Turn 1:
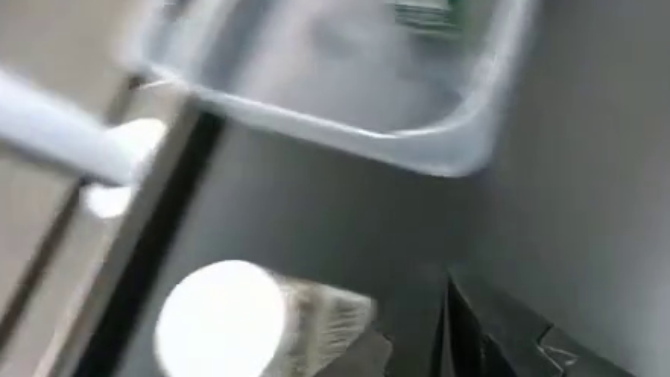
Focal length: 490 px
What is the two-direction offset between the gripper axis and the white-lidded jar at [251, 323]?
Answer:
Shift 60 mm to the left and 41 mm down.
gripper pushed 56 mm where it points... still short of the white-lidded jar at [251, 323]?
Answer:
No.
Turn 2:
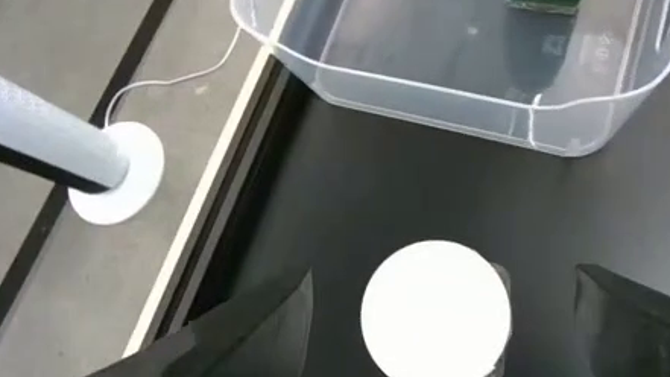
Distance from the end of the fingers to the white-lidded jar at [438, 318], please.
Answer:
39 mm, roughly.
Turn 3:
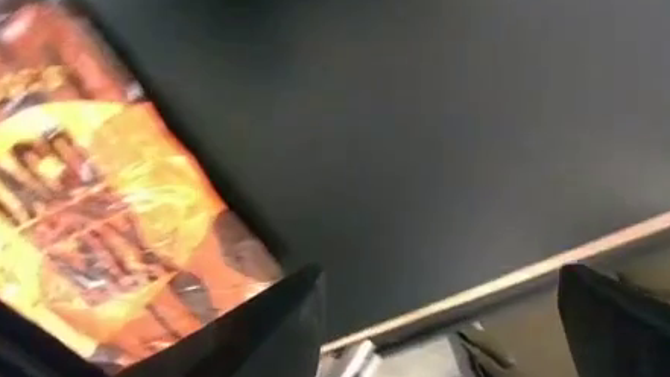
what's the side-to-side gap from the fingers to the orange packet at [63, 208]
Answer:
About 114 mm to the left.
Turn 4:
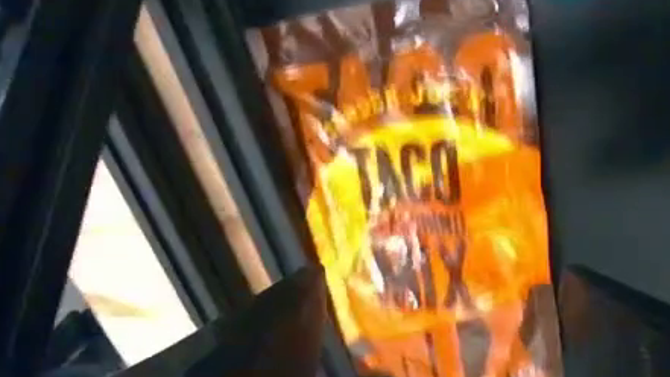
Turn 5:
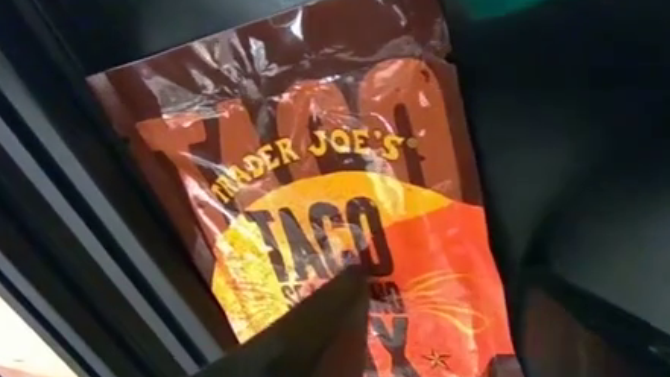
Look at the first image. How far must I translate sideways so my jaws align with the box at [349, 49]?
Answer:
I'd say 42 mm to the left.
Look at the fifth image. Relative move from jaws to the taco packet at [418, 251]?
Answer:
Move the gripper 6 mm to the left, 7 mm up and 1 mm forward.
